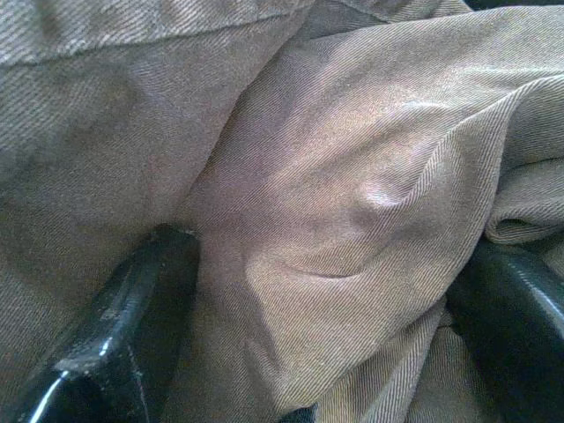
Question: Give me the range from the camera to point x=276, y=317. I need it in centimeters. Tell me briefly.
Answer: The z-distance from the camera to point x=276, y=317 is 8.2 cm.

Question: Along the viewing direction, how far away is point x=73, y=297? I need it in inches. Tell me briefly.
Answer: Point x=73, y=297 has a depth from the camera of 3.1 in.

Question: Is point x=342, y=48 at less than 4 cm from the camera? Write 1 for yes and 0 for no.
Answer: 0

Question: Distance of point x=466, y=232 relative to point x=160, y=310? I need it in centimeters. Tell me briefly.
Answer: The actual distance between point x=160, y=310 and point x=466, y=232 is close to 6.4 cm.

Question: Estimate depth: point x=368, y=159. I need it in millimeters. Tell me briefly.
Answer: In camera coordinates, point x=368, y=159 has a depth of 85 mm.

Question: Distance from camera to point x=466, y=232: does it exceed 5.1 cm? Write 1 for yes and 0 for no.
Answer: 1

